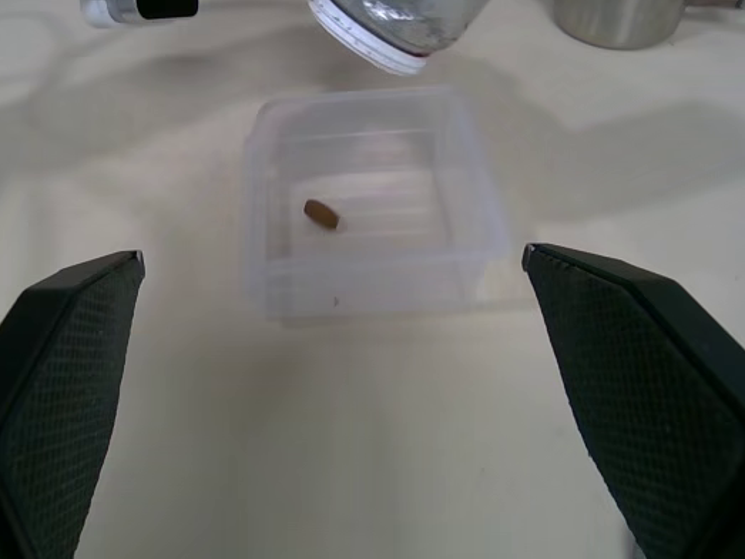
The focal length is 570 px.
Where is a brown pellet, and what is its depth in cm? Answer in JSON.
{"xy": [319, 211], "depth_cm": 29.4}
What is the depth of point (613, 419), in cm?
7.6
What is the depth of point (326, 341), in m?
0.253
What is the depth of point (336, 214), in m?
0.304
